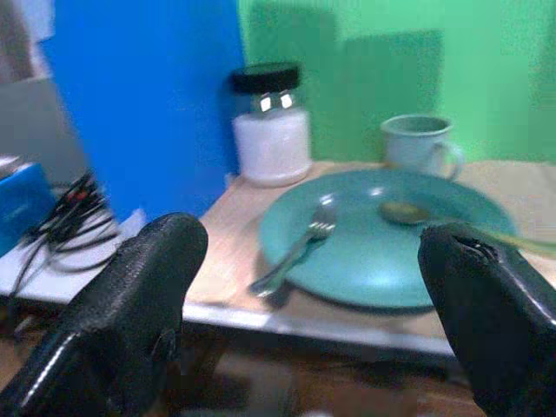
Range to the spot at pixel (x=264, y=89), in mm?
436 mm

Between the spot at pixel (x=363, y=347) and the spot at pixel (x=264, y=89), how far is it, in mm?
316 mm

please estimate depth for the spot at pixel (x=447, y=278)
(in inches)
3 in

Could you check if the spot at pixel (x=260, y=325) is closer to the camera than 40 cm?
Yes

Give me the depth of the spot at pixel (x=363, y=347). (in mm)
263 mm

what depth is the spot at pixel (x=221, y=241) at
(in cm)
39 cm

